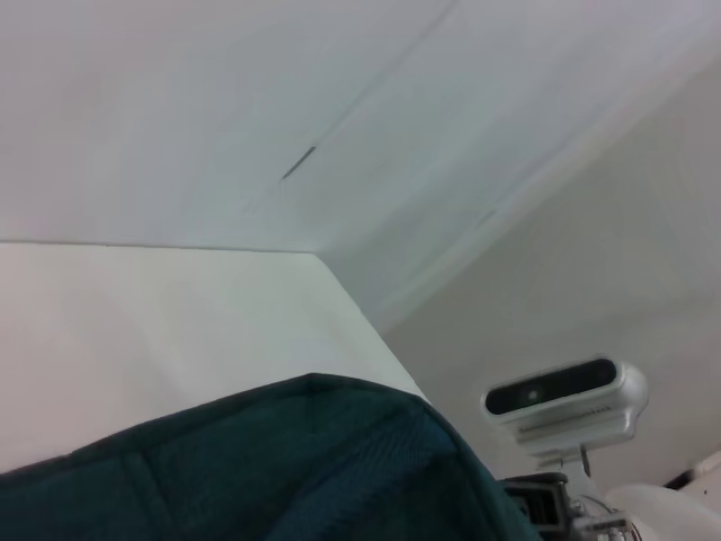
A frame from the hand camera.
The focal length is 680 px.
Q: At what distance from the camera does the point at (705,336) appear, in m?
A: Around 1.489 m
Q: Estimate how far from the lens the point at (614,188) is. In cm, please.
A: Around 151.2 cm
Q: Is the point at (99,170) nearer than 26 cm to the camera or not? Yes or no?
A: No
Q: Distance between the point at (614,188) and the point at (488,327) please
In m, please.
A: Around 0.415 m
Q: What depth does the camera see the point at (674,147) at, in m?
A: Around 1.471 m
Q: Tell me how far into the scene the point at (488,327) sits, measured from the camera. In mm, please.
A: Around 1614 mm
